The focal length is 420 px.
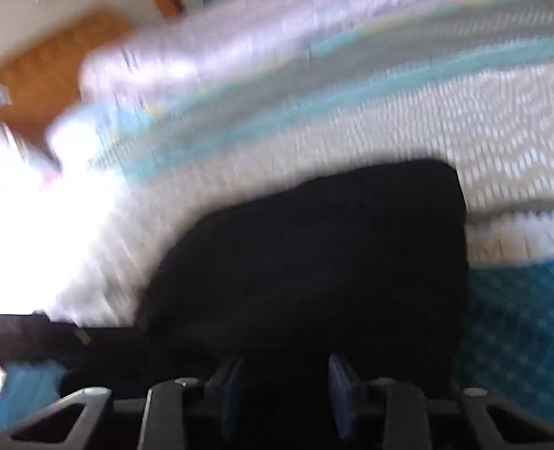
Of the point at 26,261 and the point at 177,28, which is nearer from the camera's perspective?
the point at 26,261

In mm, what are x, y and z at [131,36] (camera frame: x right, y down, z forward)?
(-781, -1038, 2025)

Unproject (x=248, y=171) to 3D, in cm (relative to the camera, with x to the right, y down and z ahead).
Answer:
(-3.9, -7.4, 57.7)

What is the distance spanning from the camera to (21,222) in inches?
40.95

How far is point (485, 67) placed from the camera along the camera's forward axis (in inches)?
20.55

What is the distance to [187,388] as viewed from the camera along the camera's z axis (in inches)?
3.51

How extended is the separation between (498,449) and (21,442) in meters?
0.085

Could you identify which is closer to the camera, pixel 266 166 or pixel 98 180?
pixel 266 166

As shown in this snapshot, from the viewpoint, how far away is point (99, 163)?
3.332 feet

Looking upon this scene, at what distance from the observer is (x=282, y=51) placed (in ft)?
3.818

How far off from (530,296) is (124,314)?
1.294 ft

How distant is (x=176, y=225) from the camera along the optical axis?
0.553m

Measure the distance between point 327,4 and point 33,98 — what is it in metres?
1.213

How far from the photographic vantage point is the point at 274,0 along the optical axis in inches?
51.64

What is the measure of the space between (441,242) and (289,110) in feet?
1.588

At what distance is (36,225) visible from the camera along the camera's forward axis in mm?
949

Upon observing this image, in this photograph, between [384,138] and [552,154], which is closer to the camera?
[552,154]
